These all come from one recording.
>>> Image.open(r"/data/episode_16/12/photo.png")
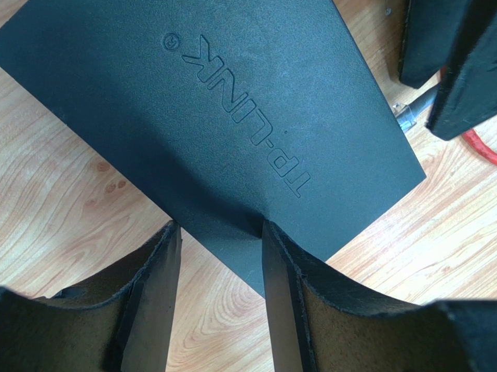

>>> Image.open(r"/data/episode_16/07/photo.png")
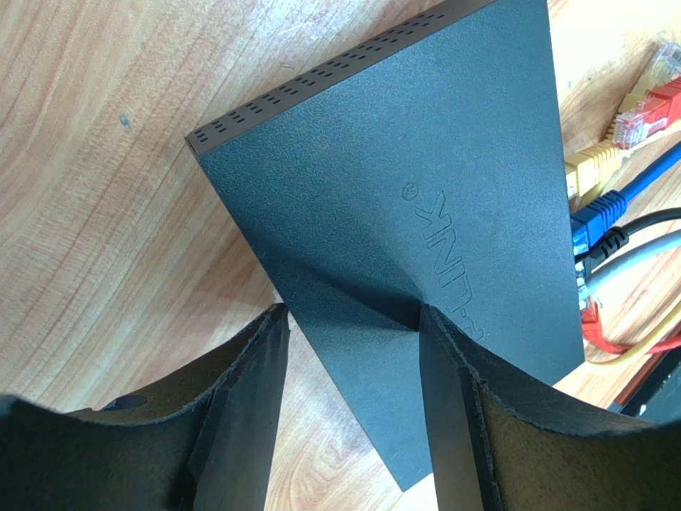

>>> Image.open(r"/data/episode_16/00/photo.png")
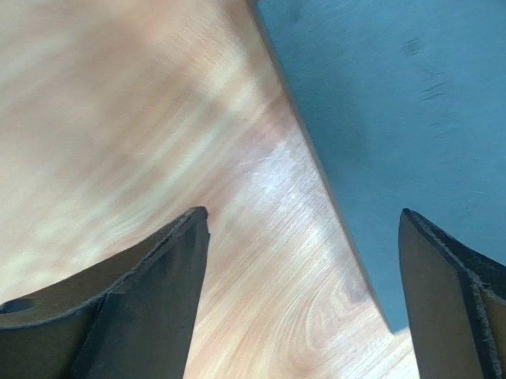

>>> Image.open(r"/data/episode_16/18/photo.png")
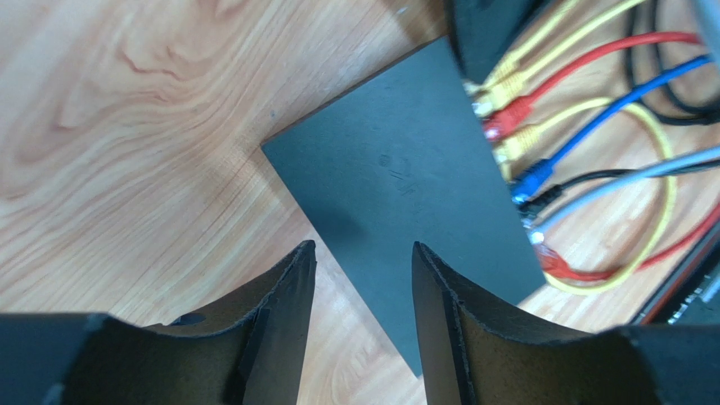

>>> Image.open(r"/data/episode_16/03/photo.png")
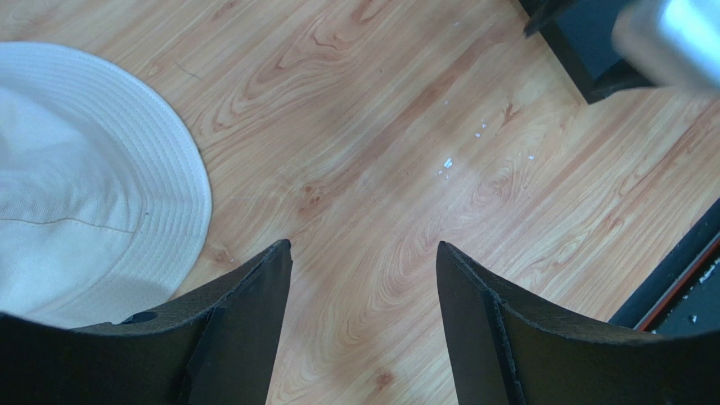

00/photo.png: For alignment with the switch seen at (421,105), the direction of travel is right.
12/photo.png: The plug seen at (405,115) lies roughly 10 centimetres from the fingertips.
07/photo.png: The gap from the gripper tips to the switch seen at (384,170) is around 5 centimetres.
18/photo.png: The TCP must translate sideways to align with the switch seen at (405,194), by 2 centimetres to the right.
